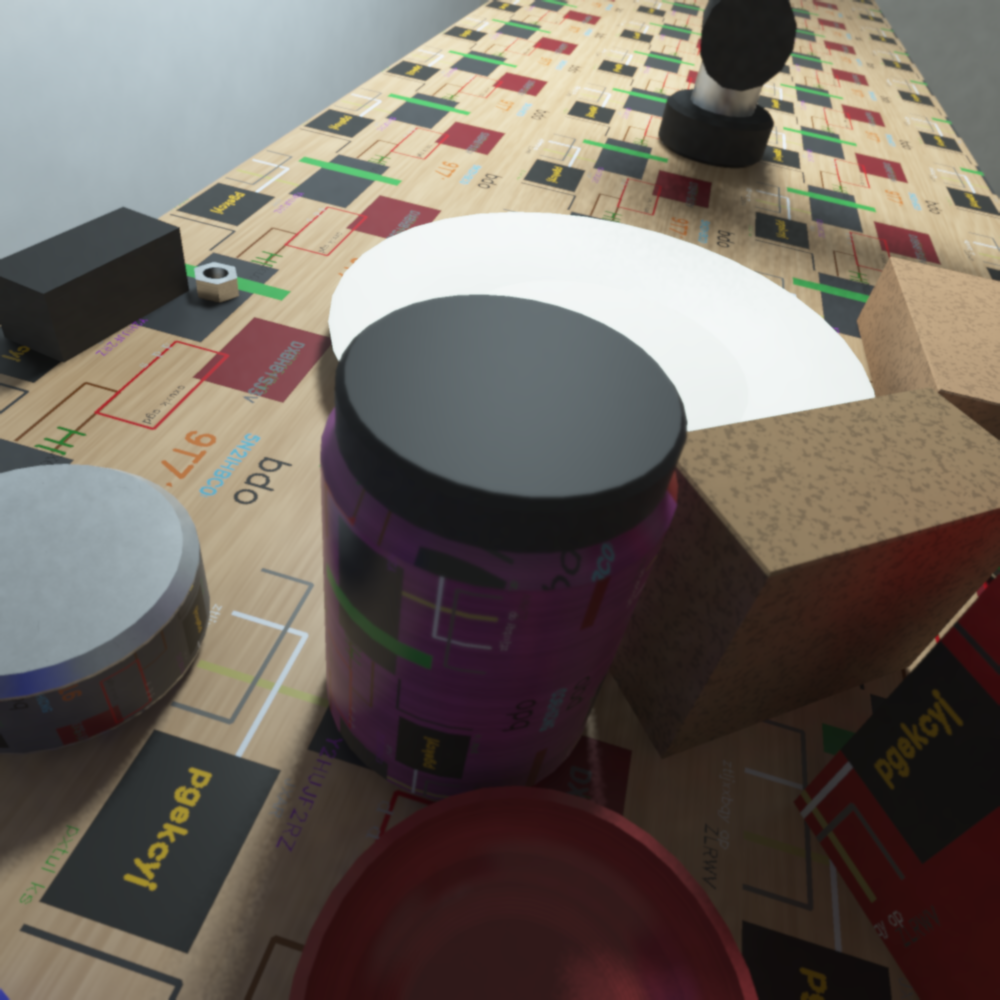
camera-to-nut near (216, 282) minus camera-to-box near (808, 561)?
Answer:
19.5 centimeters
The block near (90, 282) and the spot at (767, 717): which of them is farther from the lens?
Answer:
The block near (90, 282)
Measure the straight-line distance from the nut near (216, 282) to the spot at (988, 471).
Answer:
33.3 centimeters
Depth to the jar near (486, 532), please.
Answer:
14.0 centimeters
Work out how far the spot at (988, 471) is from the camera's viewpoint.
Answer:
21.4 centimeters
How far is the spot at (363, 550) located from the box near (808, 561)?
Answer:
10.2 centimeters
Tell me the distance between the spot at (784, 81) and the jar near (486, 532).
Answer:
93.6 centimeters
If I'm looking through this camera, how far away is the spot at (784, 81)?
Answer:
87.1 centimeters
